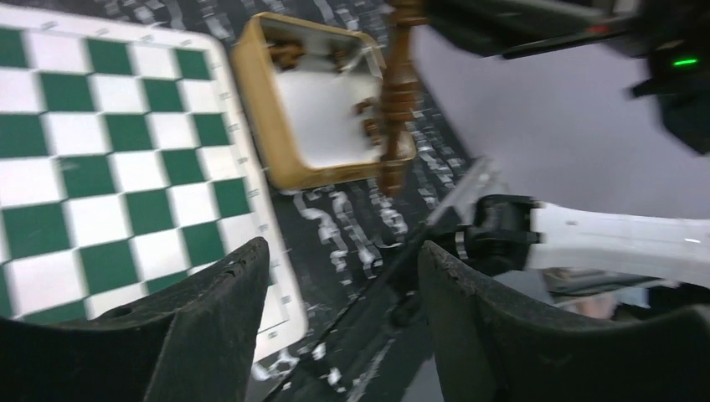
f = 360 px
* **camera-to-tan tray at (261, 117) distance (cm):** 38
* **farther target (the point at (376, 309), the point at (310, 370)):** point at (376, 309)
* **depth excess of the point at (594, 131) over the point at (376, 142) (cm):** 8
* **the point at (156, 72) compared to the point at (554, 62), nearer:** point at (156, 72)
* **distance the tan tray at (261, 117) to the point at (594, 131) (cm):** 52
